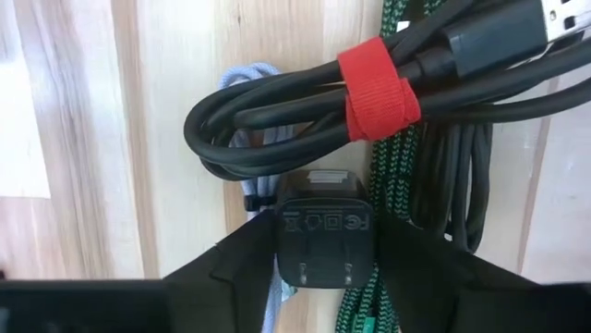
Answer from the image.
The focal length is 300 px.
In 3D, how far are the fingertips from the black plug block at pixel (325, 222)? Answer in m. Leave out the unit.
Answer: 0.018
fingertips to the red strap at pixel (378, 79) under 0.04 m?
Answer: no
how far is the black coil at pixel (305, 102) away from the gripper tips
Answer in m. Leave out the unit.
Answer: 0.046
